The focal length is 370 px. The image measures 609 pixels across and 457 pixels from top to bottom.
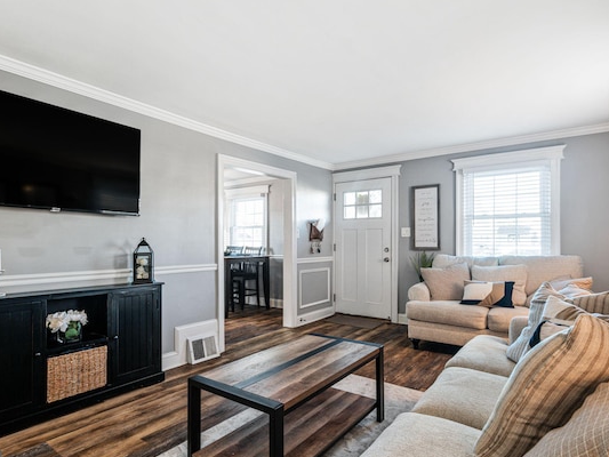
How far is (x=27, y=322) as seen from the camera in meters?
2.25

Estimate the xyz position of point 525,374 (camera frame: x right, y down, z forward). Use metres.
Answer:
(0.64, 0.42, 1.09)

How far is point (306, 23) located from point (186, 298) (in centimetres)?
263

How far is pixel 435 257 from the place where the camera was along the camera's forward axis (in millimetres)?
4730

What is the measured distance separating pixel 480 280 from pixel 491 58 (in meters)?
2.41

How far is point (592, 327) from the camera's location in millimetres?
1061

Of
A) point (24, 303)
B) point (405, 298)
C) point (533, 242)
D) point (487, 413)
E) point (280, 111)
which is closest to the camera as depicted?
point (487, 413)

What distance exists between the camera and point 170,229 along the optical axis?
3427mm

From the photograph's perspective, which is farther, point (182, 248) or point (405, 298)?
point (405, 298)

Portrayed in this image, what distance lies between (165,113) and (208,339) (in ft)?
7.33

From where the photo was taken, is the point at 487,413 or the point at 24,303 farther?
the point at 24,303

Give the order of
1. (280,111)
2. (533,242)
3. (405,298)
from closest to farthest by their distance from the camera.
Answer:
(280,111)
(533,242)
(405,298)

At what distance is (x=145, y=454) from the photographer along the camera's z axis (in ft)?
6.54

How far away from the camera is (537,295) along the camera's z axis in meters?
2.34

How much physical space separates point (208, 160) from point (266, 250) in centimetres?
289

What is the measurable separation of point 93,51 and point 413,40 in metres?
2.02

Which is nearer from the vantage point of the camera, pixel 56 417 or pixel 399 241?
pixel 56 417

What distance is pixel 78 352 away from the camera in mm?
2486

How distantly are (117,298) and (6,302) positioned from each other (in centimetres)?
71

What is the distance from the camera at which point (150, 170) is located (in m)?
3.27

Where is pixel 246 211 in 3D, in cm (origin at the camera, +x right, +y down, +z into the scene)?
(-110, -31, 684)

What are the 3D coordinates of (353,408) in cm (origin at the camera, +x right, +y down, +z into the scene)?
(30, 111, 228)

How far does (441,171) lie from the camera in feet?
16.3
